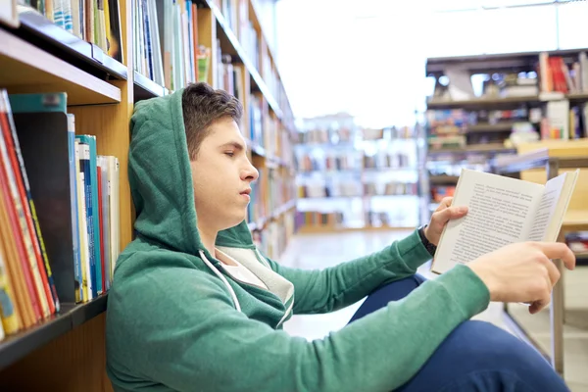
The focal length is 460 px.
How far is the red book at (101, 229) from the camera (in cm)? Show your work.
Edges: (98, 165), (103, 292)
Actual size ≈ 22.9 cm
Apparent size = sqrt((103 - 98)^2 + (292 - 165)^2) = 127 px
Distance from the camera = focal length * actual size / apparent size = 460 * 22.9 / 127 = 82.9 cm
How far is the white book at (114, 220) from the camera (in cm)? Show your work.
Edges: (112, 156), (113, 272)
Actual size ≈ 22.1 cm
Apparent size = sqrt((113 - 112)^2 + (272 - 156)^2) = 116 px
Distance from the camera = focal length * actual size / apparent size = 460 * 22.1 / 116 = 87.6 cm
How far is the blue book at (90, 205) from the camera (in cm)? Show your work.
Edges: (85, 135), (101, 291)
Actual size ≈ 27.5 cm
Apparent size = sqrt((101 - 85)^2 + (291 - 135)^2) = 157 px
Distance from the camera = focal length * actual size / apparent size = 460 * 27.5 / 157 = 80.6 cm
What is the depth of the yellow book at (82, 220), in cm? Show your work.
Edges: (75, 139), (87, 301)
Actual size ≈ 26.7 cm
Apparent size = sqrt((87 - 75)^2 + (301 - 139)^2) = 162 px
Distance from the camera = focal length * actual size / apparent size = 460 * 26.7 / 162 = 75.8 cm
